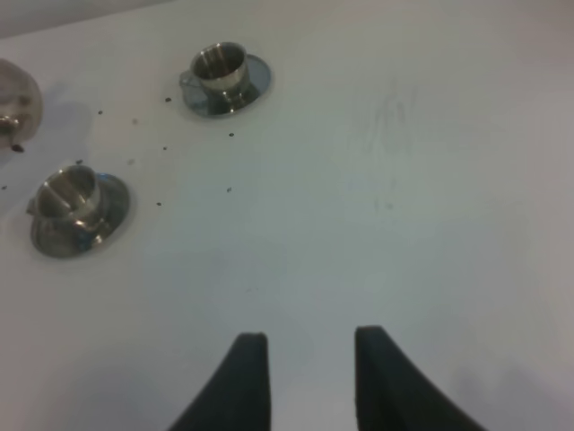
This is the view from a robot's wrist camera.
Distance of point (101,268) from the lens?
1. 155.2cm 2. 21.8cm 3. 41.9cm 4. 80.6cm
3. 41.9cm
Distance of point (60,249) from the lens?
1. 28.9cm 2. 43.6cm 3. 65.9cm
2. 43.6cm
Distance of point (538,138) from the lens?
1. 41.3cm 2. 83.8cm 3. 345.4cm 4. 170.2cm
1. 41.3cm
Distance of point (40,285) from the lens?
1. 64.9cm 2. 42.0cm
2. 42.0cm
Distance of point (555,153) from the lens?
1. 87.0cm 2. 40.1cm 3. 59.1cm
2. 40.1cm
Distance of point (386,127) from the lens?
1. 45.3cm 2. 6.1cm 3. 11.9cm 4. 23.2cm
1. 45.3cm
